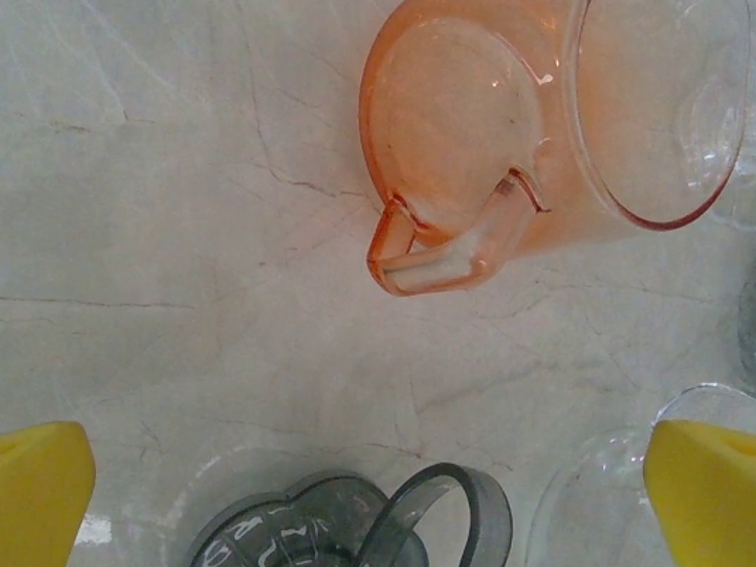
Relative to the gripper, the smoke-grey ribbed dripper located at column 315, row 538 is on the left.
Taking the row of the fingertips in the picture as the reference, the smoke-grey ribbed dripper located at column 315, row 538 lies below it.
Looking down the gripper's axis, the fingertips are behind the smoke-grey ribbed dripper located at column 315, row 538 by 2.0 in.
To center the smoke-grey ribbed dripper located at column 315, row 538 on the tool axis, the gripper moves 0.6 in to the left and 3.7 in down.
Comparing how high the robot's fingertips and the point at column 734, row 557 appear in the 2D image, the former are higher.
